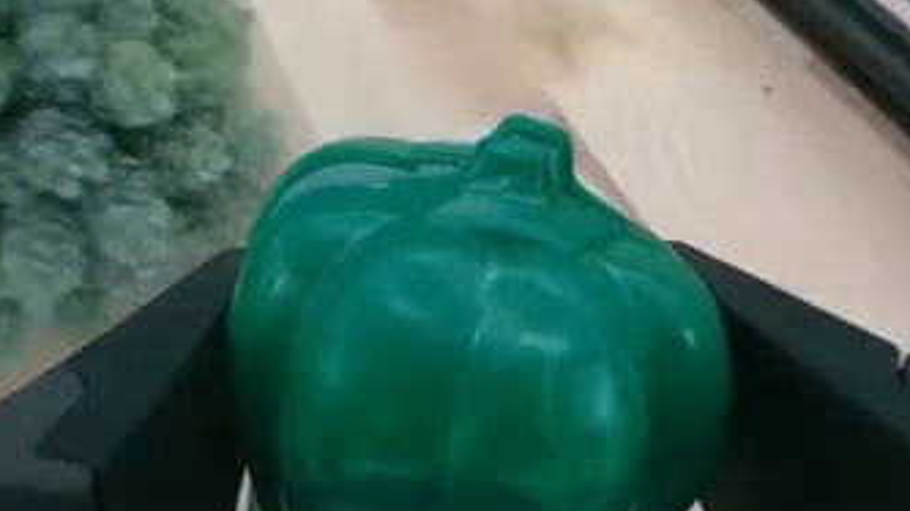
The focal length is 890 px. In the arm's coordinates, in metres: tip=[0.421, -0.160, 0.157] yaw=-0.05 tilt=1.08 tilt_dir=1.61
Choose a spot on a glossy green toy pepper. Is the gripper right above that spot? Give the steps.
Glossy green toy pepper: pixel (479, 345)
Going straight down, the gripper lands at: (454, 276)
Offset right in the image: about 0.003 m
Offset up in the image: about -0.025 m
Image right, in the arm's axes = (cos(yaw), sin(yaw)) = (cos(-0.05), sin(-0.05)) = (0.999, -0.050)
Image up, in the arm's axes = (-sin(yaw), cos(yaw)) = (0.050, 0.999)
Move = offset right * image right + offset up * image up = 0.003 * (0.999, -0.050) + (-0.025) * (0.050, 0.999) = (0.002, -0.025) m
New position = tip + move = (0.421, -0.160) + (0.002, -0.025) = (0.423, -0.185) m
Length of the move = sqrt(0.002^2 + (-0.025)^2) = 0.025 m
Lined up (within 0.02 m)? 0.025 >= 0.02, so no
